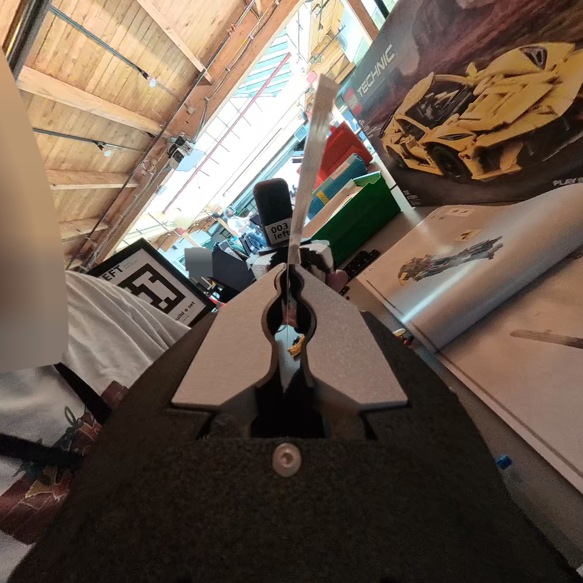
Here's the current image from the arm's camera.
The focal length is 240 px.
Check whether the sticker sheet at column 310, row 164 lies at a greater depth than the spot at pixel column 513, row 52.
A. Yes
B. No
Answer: B. No
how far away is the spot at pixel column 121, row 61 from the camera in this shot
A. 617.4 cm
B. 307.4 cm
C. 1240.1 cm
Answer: B. 307.4 cm
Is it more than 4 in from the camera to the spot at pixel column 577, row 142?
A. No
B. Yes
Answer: B. Yes
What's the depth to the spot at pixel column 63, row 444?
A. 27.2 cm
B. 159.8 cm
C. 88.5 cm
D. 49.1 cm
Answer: A. 27.2 cm
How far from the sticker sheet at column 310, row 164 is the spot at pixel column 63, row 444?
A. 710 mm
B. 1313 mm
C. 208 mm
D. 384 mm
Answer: D. 384 mm
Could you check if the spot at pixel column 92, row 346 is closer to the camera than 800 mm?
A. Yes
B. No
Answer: A. Yes
